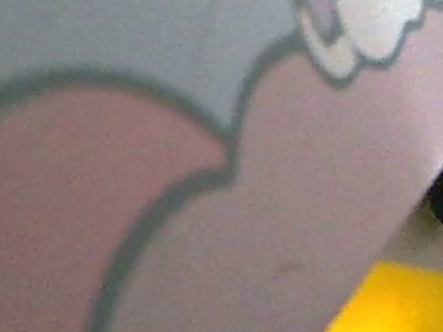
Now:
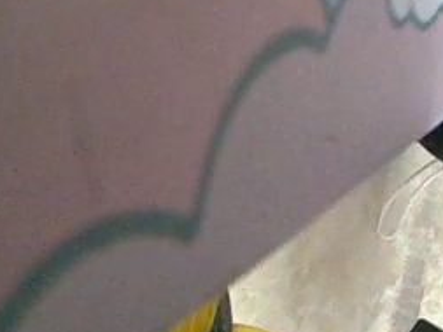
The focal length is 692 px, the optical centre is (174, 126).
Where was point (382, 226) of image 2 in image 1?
out of view
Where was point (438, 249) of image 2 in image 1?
out of view
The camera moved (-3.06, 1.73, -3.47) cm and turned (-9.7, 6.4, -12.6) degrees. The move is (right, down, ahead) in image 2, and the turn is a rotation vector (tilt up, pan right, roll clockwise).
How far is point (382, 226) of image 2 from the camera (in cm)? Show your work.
In image 1: out of view, so can't triangulate
Estimated depth ≈ 32.5 cm
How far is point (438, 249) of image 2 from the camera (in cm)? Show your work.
In image 1: out of view, so can't triangulate
Estimated depth ≈ 44.5 cm
